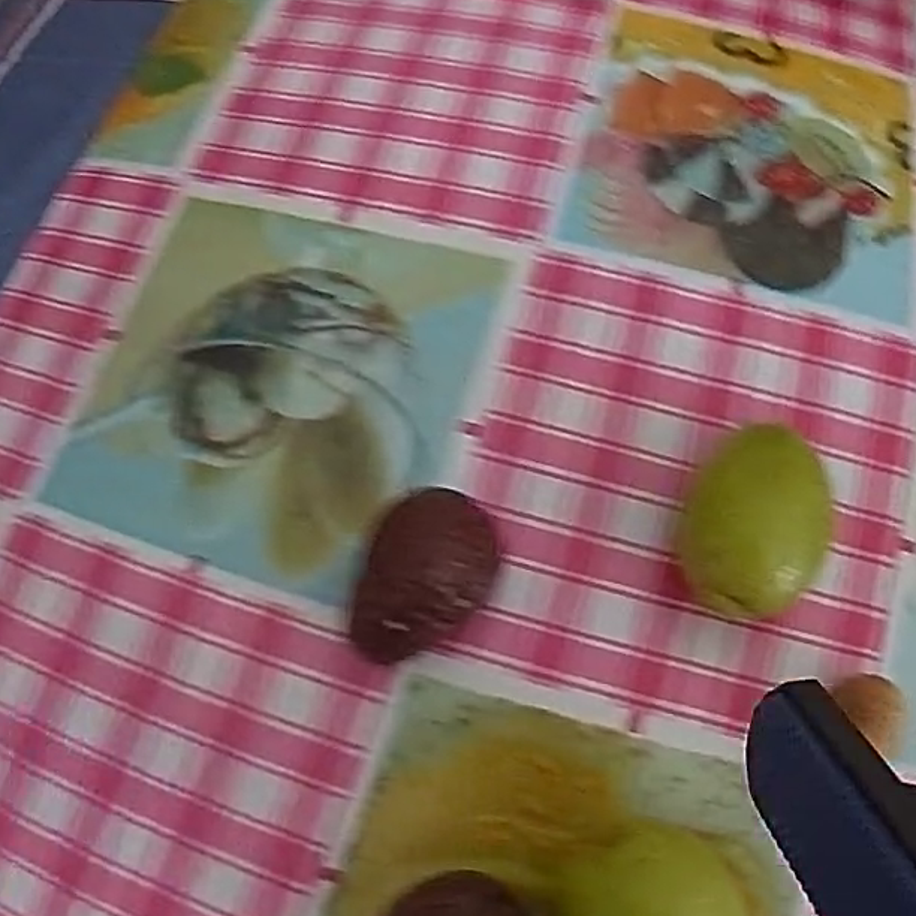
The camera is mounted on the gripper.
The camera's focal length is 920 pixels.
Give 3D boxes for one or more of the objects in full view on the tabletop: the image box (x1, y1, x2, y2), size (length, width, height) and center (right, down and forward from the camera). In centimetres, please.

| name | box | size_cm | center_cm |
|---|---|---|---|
| green fruit | [675, 424, 832, 618] | [4.5, 3.6, 3.1] | [7.2, 1.8, 22.0] |

